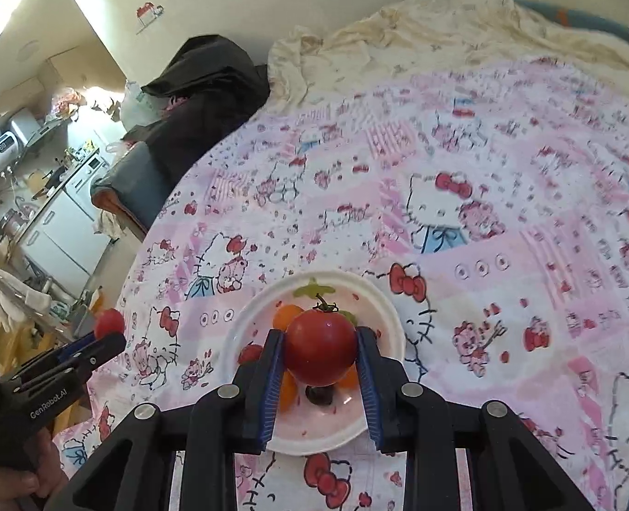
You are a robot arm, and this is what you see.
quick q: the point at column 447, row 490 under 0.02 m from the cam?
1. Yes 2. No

2.

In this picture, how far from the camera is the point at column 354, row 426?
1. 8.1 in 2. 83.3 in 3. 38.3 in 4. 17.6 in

1.

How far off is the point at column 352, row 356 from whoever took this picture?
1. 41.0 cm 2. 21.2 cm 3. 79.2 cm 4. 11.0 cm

4.

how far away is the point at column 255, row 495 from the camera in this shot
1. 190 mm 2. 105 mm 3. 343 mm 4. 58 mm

1.

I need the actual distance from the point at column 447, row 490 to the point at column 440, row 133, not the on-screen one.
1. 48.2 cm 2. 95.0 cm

1.

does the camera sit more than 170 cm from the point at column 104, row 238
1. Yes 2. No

1.

